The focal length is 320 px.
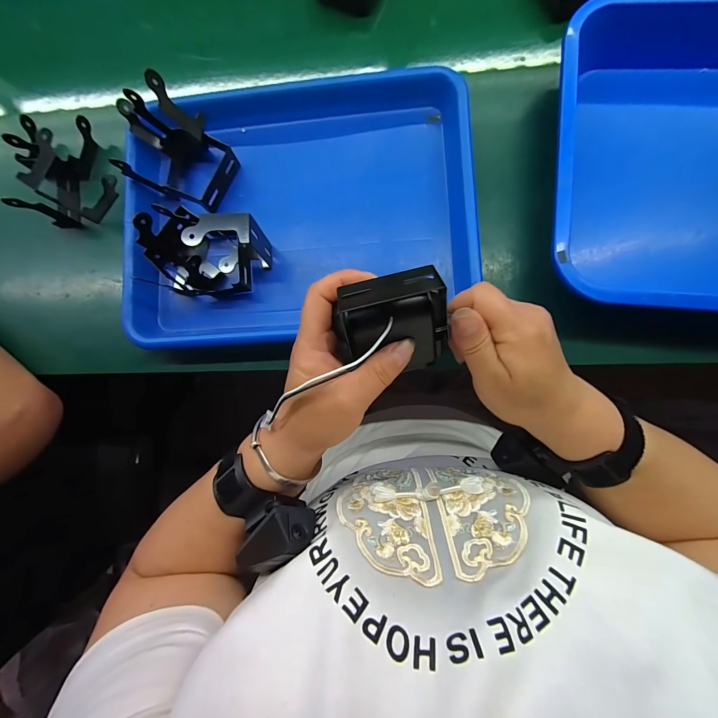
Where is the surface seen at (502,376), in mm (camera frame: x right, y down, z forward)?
(88, 11, 193)

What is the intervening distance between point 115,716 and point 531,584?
21.9cm

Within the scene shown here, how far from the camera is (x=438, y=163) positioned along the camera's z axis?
0.31 meters

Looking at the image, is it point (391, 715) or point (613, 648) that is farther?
point (613, 648)

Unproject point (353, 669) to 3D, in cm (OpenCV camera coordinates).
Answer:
(-0.2, 14.1, 14.4)

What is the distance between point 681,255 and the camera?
285mm

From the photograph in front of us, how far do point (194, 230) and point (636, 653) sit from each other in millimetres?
370

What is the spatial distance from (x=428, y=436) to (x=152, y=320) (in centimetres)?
31.2

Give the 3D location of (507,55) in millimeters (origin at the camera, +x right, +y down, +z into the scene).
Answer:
(152, -310, 323)

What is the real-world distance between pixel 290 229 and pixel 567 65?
27.3 cm

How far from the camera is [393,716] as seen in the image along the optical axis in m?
0.13

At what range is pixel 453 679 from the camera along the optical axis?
0.14 metres

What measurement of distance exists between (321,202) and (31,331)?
337mm

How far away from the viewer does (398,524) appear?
8.25 inches

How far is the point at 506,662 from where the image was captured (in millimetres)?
148

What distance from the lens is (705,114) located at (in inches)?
12.17

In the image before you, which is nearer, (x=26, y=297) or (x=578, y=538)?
(x=578, y=538)

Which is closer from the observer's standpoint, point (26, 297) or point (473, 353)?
point (473, 353)

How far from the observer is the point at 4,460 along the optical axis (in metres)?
0.28

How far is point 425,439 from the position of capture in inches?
13.83

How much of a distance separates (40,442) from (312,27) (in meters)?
0.52

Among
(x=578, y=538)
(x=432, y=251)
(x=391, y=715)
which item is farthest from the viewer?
(x=432, y=251)

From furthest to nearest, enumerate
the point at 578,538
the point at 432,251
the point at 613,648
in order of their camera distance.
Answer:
1. the point at 432,251
2. the point at 578,538
3. the point at 613,648
